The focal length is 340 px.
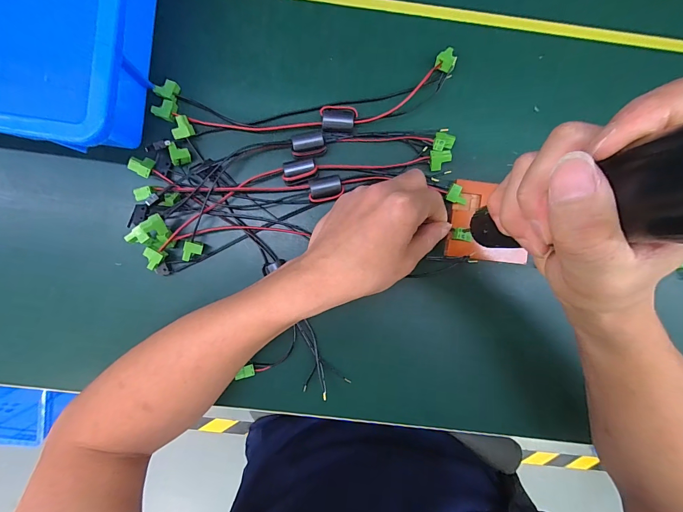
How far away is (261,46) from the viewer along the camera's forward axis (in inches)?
12.61

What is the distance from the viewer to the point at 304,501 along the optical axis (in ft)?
0.922

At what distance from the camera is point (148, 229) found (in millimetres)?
293

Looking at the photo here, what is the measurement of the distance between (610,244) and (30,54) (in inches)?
18.72

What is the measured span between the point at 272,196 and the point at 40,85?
25.2 cm

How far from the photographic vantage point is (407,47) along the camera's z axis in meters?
0.320

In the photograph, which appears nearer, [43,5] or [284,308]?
[284,308]

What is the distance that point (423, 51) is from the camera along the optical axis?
320 mm

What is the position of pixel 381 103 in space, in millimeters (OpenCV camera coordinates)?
(38, -144, 324)

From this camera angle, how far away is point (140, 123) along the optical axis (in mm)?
304

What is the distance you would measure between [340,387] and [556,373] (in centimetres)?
20.8

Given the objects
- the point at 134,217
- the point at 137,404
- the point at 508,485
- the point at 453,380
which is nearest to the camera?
the point at 137,404

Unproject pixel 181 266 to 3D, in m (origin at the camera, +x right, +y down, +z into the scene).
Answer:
(-0.154, 0.011, 0.323)

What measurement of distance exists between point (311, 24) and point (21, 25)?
263mm

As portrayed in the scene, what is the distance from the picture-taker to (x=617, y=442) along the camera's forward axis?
25.2 cm

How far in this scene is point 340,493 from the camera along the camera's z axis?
0.284 m

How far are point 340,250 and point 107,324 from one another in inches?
14.36

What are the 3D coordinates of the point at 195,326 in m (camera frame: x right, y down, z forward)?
(-0.111, 0.054, 0.255)

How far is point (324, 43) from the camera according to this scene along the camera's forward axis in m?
0.318

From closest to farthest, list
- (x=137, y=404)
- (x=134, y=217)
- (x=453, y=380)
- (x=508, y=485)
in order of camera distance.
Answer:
(x=137, y=404) < (x=134, y=217) < (x=453, y=380) < (x=508, y=485)

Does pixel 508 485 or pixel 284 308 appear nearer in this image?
pixel 284 308

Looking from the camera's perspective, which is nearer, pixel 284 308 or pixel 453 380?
pixel 284 308

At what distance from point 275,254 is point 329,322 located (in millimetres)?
85
